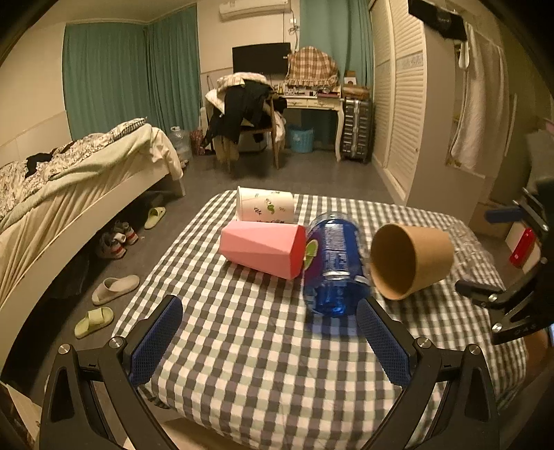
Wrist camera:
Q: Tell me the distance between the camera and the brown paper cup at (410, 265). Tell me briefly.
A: Around 23.1 cm.
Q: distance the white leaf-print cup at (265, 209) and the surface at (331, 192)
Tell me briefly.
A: Looks like 141.9 cm.
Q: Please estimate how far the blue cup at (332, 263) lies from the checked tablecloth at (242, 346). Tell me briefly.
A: About 11.6 cm, straight-line.
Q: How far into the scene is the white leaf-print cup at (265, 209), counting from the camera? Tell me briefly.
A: I'd say 29.9 cm.
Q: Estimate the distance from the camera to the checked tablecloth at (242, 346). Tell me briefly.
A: 18.5 cm or so.
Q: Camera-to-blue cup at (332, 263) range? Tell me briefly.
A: Around 18.7 cm.
